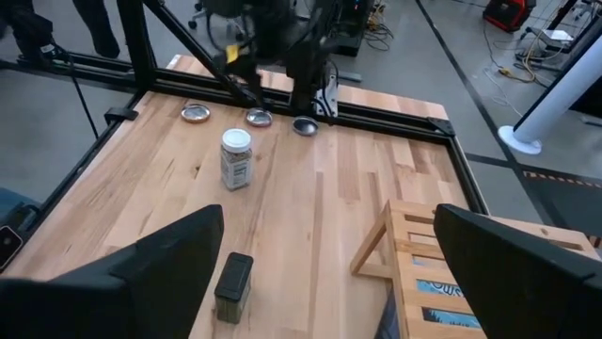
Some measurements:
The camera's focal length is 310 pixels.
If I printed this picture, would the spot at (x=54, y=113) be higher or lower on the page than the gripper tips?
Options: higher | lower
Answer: higher
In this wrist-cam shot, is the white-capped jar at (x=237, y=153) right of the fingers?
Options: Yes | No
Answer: No
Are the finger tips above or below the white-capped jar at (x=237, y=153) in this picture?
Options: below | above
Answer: below
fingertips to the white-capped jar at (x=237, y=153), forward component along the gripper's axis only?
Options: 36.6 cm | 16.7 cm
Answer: 36.6 cm
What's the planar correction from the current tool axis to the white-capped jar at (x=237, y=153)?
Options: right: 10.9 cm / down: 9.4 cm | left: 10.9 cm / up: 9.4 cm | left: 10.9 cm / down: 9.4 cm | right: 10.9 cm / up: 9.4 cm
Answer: left: 10.9 cm / down: 9.4 cm
